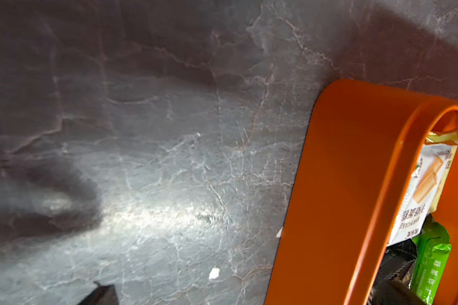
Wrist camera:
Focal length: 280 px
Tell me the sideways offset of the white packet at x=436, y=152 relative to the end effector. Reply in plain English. Measured left/right from the fingertips, the white packet at x=436, y=152 sits 4.8 inches to the right.
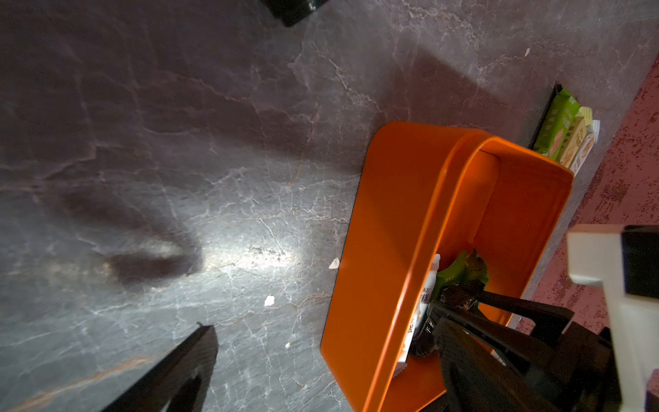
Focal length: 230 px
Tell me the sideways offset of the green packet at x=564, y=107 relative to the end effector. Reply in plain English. Measured left/right from the fingertips, the green packet at x=564, y=107 sits 10.1 inches to the right.
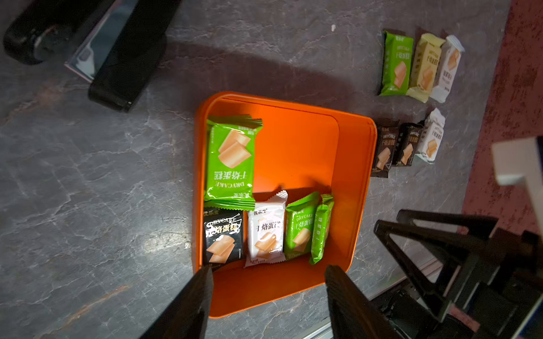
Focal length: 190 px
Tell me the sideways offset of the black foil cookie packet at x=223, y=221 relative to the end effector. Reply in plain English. Measured left/right from the fingertips, the black foil cookie packet at x=223, y=221 sits 1.9 inches to the left.
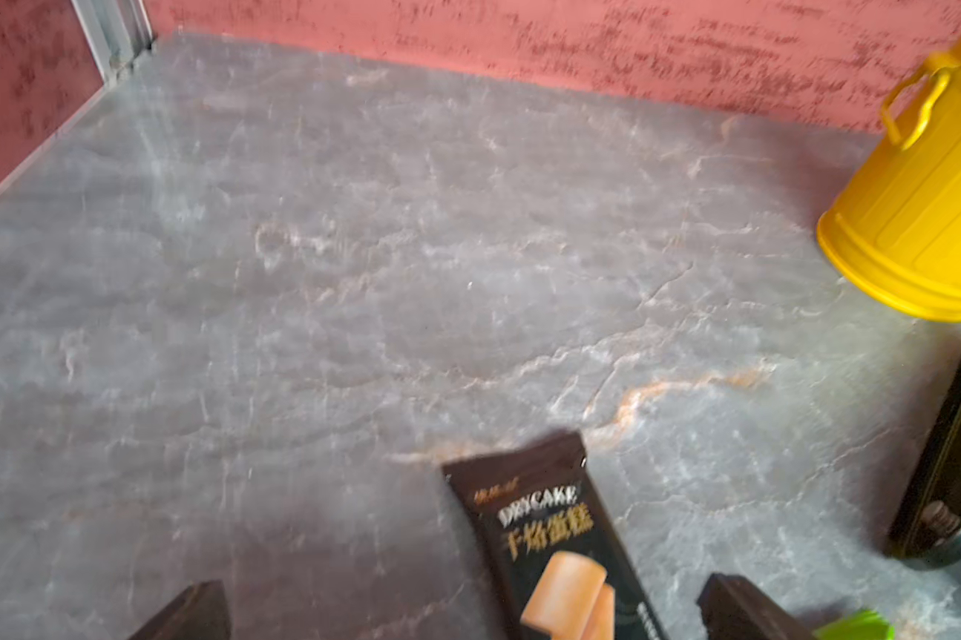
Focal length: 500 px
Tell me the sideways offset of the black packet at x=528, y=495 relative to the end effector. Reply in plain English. Measured left/right from the fingertips, the black packet at x=528, y=495 sits 0.8 inches to the right.
